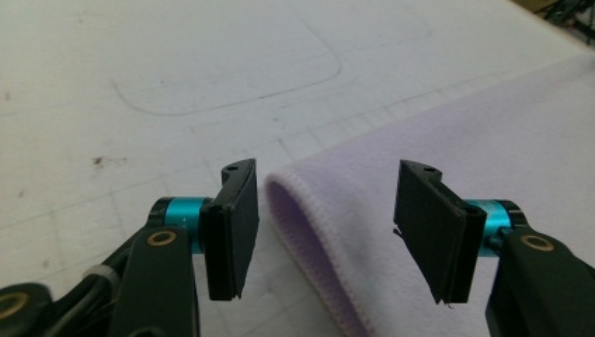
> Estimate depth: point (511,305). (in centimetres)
6.2 centimeters
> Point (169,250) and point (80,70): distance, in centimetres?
14.6 centimeters
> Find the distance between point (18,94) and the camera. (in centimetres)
13.9 centimeters
